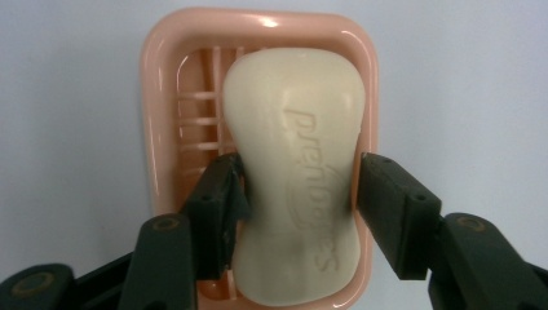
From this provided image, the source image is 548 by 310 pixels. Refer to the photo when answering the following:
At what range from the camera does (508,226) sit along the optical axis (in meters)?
0.19

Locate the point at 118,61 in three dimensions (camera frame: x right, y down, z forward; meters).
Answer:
(-0.063, -0.038, 0.113)

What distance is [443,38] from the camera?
0.15 metres

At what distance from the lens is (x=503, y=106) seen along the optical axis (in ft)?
0.55

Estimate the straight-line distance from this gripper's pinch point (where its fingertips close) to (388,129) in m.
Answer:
0.07

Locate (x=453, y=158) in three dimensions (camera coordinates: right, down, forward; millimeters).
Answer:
(106, 2, 164)

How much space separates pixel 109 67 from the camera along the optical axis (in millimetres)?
113

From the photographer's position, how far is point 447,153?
16.3 centimetres

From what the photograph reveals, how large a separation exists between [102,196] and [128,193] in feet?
0.03

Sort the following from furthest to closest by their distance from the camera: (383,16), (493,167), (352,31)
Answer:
(493,167), (383,16), (352,31)

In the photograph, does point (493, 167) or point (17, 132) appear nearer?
point (17, 132)

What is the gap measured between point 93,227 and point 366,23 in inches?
6.18

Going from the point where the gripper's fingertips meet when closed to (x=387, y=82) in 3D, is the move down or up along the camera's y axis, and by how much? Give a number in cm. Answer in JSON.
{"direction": "up", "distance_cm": 4.4}

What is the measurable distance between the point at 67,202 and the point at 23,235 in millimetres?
21

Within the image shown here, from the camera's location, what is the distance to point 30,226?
0.377 feet

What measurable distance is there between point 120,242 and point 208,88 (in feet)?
0.26

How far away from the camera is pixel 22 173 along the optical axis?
0.11 metres

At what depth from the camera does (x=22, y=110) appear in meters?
0.11

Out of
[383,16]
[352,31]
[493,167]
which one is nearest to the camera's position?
[352,31]

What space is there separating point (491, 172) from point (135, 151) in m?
0.20

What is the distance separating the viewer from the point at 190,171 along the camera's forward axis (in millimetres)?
100

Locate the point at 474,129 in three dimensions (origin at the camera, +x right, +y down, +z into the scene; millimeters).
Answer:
(119, -15, 165)

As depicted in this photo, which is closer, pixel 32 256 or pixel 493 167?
pixel 32 256

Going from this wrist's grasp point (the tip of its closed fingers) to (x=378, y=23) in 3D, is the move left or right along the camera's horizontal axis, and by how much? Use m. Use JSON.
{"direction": "right", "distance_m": 0.043}

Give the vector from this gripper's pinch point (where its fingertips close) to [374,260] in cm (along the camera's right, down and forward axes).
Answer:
(5.0, 5.5, 5.1)

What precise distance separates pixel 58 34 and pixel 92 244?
0.286 ft
